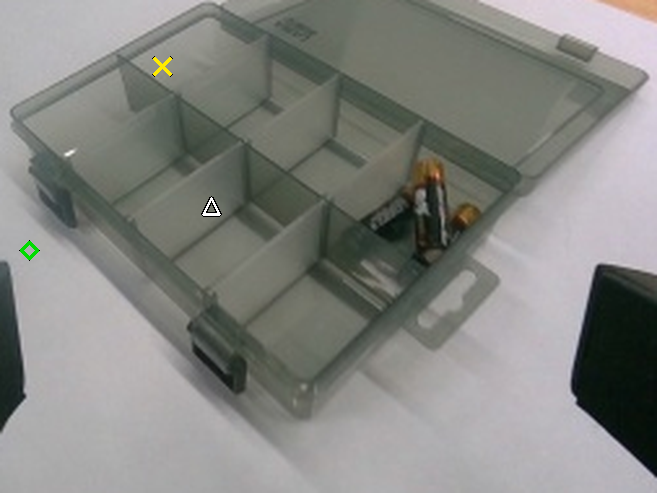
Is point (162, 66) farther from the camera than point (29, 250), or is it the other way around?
point (162, 66)
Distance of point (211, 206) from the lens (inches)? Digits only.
10.0
